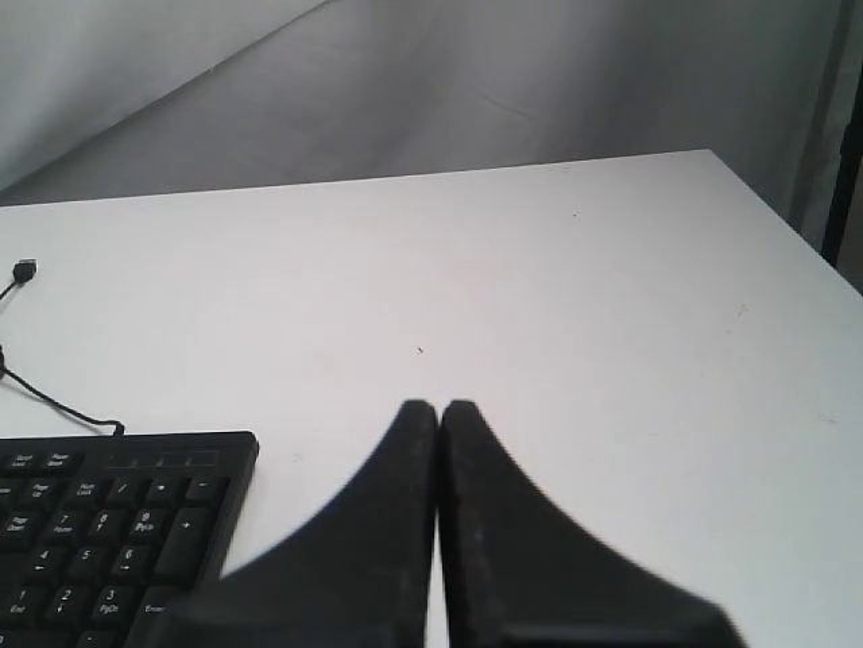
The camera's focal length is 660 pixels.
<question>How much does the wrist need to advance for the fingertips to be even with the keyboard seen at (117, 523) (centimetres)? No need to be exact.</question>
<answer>15 centimetres</answer>
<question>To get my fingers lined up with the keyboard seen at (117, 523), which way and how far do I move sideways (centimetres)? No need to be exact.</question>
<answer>14 centimetres left</answer>
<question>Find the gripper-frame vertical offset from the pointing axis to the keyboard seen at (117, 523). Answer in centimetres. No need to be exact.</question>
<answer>12 centimetres down</answer>
